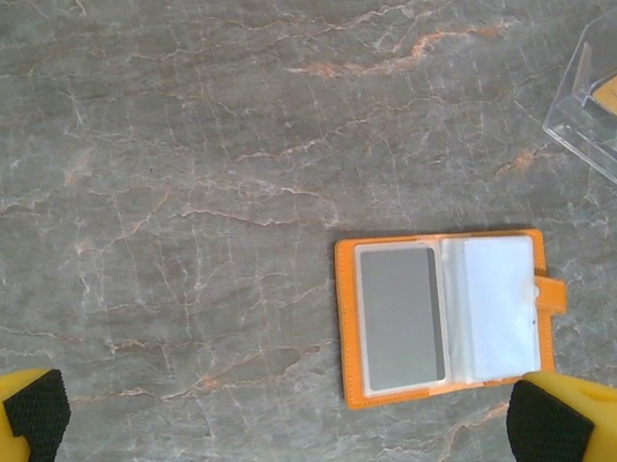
Can you estimate how far pixel 283,415 is from the grey card at 401,318?
A: 3 centimetres
B: 9 centimetres
C: 5 centimetres
D: 2 centimetres

B

Can you estimate how far pixel 488,440 is from pixel 65,148?
A: 33 centimetres
B: 16 centimetres

A

Can you estimate how far pixel 477,113 is from pixel 295,119?
A: 14 centimetres
B: 19 centimetres

A

